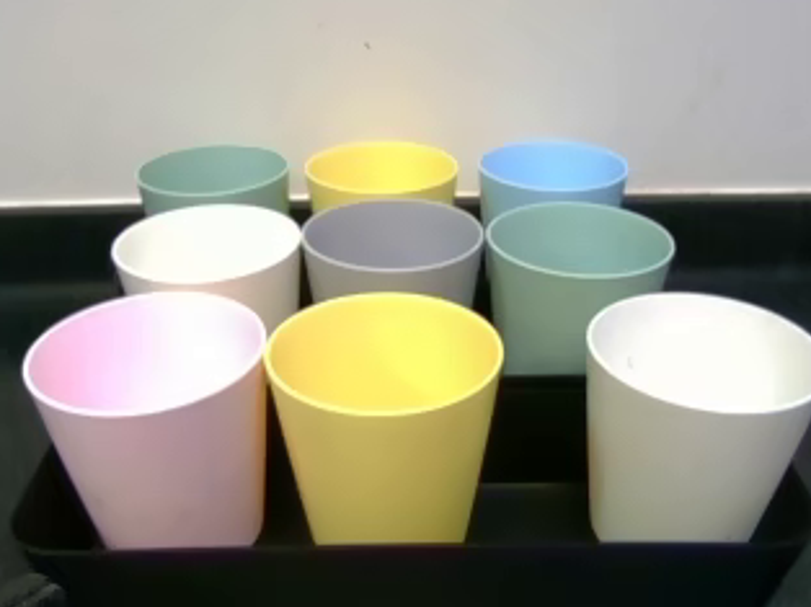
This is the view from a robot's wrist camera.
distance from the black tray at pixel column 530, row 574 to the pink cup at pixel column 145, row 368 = 6 in
